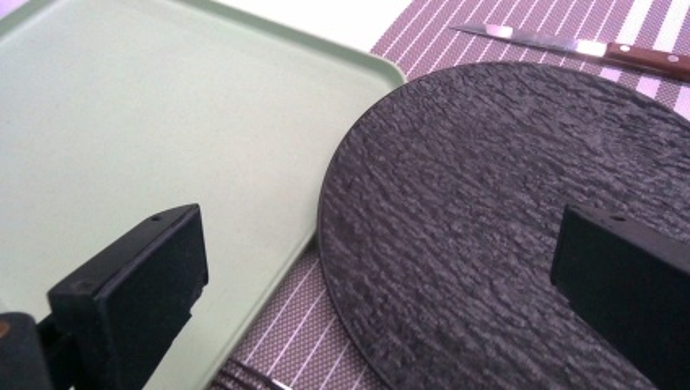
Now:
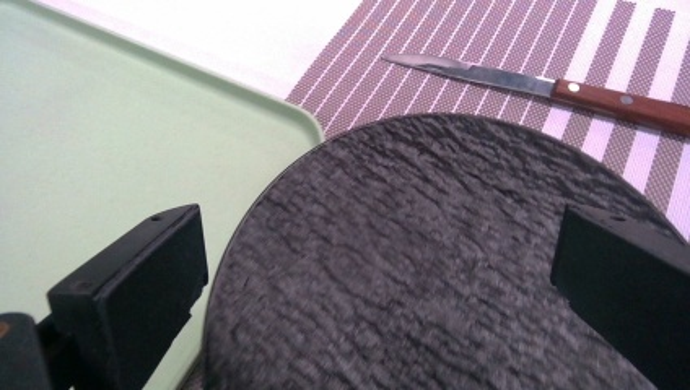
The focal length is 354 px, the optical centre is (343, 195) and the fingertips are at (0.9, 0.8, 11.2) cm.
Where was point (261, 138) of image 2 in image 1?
[346, 85]
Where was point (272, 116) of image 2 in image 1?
[355, 67]
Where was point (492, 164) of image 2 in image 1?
[556, 104]
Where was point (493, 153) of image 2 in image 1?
[558, 94]
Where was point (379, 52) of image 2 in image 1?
[447, 22]
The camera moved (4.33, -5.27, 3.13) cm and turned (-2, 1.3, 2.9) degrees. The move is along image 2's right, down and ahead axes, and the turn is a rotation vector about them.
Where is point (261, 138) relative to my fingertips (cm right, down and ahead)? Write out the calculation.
Match in image 1: (346, 85)
Lens distortion: small
Corrected for the turn = (346, 85) rotated by (2, -1.3, -2.9) degrees = (332, 71)
Disparity in x = 332 − 261 = 71 px
Pixels from centre = 332 − 343 = -11 px
Depth = (focal length × move right − pixels from centre × move ahead) ÷ disparity = (354 × 4.33 − (-11) × 3.13) ÷ 71 = (1532.82 − (-34.43)) ÷ 71 = 1567.25 ÷ 71 = 22.1 cm
Right of the camera = (x − centre x) × depth ÷ focal length = (261 − 343) × 22.1 ÷ 354 = -5.1 cm
Down from the camera = (y − centre y) × depth ÷ focal length = (138 − 195) × 22.1 ÷ 354 = -3.6 cm
Offset = (right, down, depth) − fingertips = (-5.1, -3.6, 22.1) − (0.9, 0.8, 11.2) = (-6.0, -4.4, 10.9) cm
Would closing now pinch that exact spot? no
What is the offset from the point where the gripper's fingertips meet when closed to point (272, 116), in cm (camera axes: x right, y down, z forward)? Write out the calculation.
Match in image 1: (355, 67)
Lens distortion: small
Corrected for the turn = (355, 67) rotated by (2, -1.3, -2.9) degrees = (340, 53)
Disparity in x = 340 − 272 = 68 px
Pixels from centre = 340 − 343 = -3 px
Depth = (focal length × move right − pixels from centre × move ahead) ÷ disparity = (354 × 4.33 − (-3) × 3.13) ÷ 68 = (1532.82 − (-9.39)) ÷ 68 = 1542.21 ÷ 68 = 22.7 cm
Right of the camera = (x − centre x) × depth ÷ focal length = (272 − 343) × 22.7 ÷ 354 = -4.6 cm
Down from the camera = (y − centre y) × depth ÷ focal length = (116 − 195) × 22.7 ÷ 354 = -5.1 cm
Offset = (right, down, depth) − fingertips = (-4.6, -5.1, 22.7) − (0.9, 0.8, 11.2) = (-5.5, -5.9, 11.5) cm
Would closing now pinch that exact spot? no
